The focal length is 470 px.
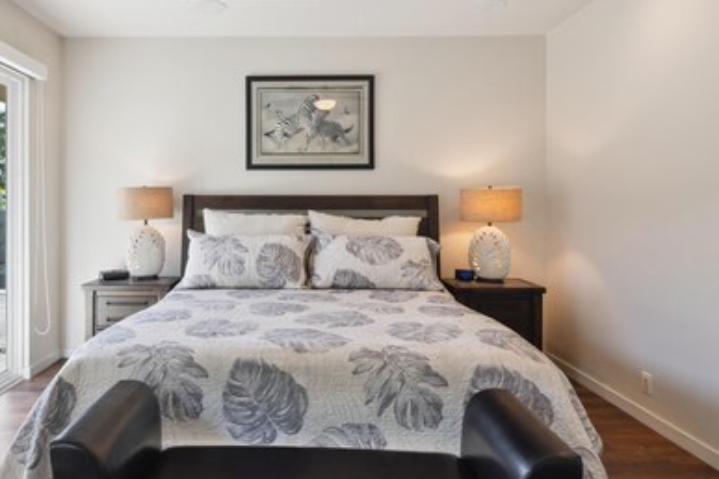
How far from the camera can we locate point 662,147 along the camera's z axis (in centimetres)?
272

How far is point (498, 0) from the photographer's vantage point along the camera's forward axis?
3.02m

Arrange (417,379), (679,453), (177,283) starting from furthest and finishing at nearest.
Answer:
(177,283) → (679,453) → (417,379)

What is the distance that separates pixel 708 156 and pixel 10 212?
4110mm

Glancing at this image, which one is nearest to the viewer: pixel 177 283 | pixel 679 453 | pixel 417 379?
pixel 417 379

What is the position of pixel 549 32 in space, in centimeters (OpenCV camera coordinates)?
(141, -161, 367)

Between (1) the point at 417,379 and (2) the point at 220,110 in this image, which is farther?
(2) the point at 220,110

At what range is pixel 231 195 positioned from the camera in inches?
136

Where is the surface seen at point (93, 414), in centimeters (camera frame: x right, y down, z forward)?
(-76, 49, 128)

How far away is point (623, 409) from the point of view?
3142 mm

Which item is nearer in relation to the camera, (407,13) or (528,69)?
(407,13)

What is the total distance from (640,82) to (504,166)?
1.10 meters

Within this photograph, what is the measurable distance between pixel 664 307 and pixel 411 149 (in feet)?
5.98

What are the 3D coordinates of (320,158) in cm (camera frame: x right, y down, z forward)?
(-33, -65, 358)

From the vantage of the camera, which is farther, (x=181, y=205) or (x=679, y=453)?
(x=181, y=205)

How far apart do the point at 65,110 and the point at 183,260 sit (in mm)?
1525

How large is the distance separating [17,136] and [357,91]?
2.51 metres

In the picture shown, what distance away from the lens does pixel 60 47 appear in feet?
10.5

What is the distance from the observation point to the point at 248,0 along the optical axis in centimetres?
278

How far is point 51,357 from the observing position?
10.9 feet

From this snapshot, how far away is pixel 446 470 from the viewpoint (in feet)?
5.03

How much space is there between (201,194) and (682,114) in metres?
3.00

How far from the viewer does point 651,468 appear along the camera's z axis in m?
2.53
